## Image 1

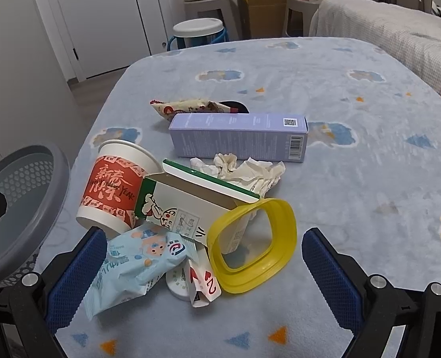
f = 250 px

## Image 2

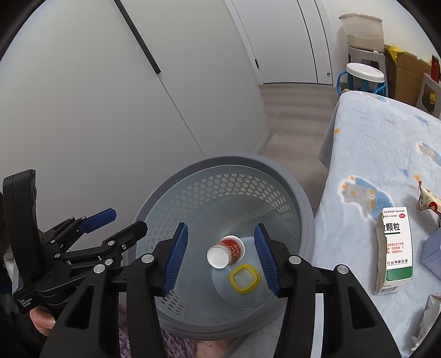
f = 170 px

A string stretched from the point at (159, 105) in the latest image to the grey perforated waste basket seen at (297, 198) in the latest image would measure 428 millimeters.
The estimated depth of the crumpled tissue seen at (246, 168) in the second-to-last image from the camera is 228 millimeters.
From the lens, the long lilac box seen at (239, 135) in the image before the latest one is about 256 millimeters away.
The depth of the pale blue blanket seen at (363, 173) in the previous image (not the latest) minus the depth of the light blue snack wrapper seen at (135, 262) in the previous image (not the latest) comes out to 80 millimeters.
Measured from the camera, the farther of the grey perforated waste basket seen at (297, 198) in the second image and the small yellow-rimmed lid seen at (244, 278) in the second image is the small yellow-rimmed lid.
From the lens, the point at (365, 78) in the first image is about 389 millimeters away.
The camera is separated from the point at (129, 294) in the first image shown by 154 millimeters.
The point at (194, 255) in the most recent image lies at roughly 370 millimeters from the camera.
